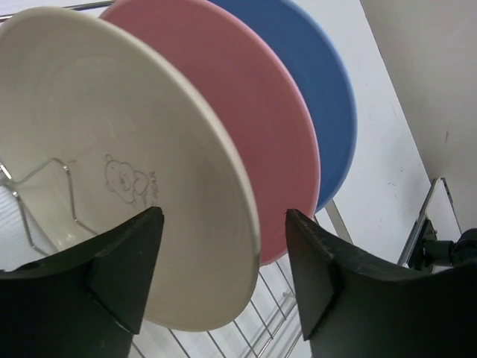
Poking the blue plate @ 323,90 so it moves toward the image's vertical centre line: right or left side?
Right
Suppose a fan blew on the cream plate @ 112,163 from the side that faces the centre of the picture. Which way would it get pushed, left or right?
Left
